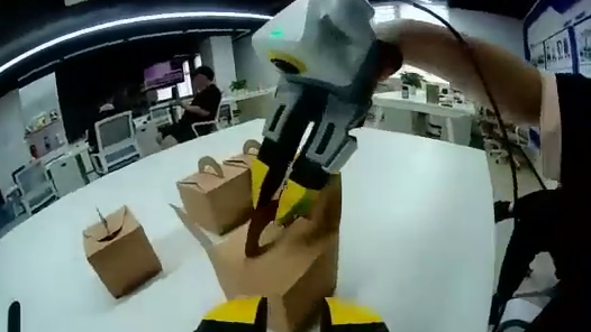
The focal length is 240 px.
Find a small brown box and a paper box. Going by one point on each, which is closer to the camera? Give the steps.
Small brown box: pixel (216, 194), depth: about 35.8 cm
Paper box: pixel (120, 255), depth: about 25.4 cm
Comparison: 25.4 < 35.8
Closer: paper box
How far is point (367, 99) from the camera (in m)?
0.164
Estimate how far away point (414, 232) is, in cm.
33.2
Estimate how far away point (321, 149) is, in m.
0.184
